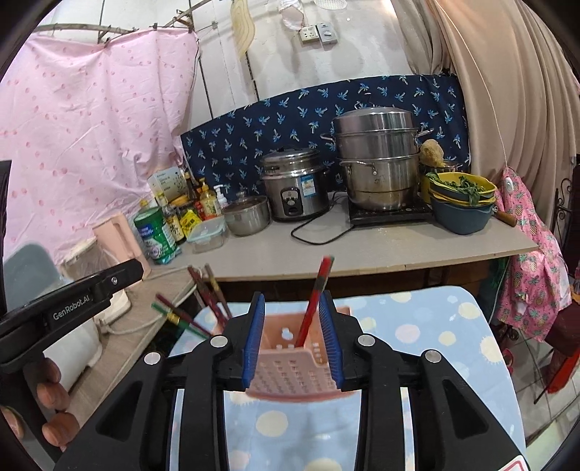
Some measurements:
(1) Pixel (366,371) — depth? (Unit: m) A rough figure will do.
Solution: 0.07 m
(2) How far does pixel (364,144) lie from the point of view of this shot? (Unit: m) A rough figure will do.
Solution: 0.58 m
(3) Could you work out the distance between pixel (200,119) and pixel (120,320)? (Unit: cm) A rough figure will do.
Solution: 111 cm
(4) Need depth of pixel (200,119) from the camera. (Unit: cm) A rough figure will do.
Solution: 107 cm
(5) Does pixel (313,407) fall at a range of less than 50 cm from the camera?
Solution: yes
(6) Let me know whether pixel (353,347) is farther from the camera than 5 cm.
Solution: yes
